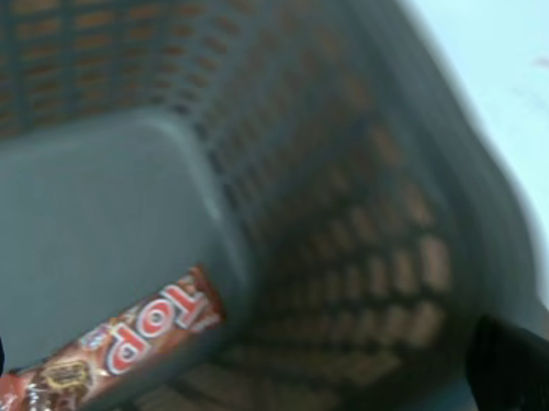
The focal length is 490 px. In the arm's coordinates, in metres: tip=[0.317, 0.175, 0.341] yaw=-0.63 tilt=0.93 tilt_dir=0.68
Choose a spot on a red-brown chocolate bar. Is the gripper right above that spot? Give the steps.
Red-brown chocolate bar: at (47, 390)
Spot straight below the gripper: (88, 373)
Error right in the picture: about -0.028 m
Error up in the picture: about -0.011 m
Picture right, in the arm's axes = (cos(yaw), sin(yaw)) = (cos(-0.63), sin(-0.63)) = (0.808, -0.589)
Picture up, in the arm's axes = (-sin(yaw), cos(yaw)) = (0.589, 0.808)
Move = error right * picture right + error up * picture up = -0.028 * (0.808, -0.589) + (-0.011) * (0.589, 0.808) = (-0.029, 0.008) m
New position = tip + move = (0.317, 0.175) + (-0.029, 0.008) = (0.288, 0.183) m
Length of the move = sqrt((-0.029)^2 + 0.008^2) = 0.030 m
Lined up (within 0.02 m)? 0.030 >= 0.02, so no
